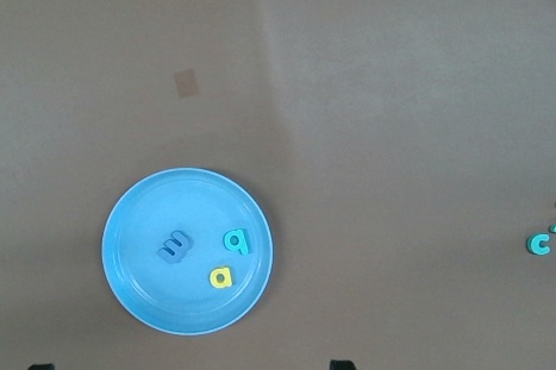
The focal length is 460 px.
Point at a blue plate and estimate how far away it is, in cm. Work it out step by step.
Pixel: (145, 288)
Edge pixels: (101, 251), (273, 251)
Apparent size = 273 − 101 = 172 px
Actual size ≈ 19.9 cm
Depth = focal length × actual size ÷ apparent size = 460 × 19.9 ÷ 172 = 53.2 cm
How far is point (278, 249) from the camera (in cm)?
55.5
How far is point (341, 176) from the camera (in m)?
0.543
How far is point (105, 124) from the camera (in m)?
0.545
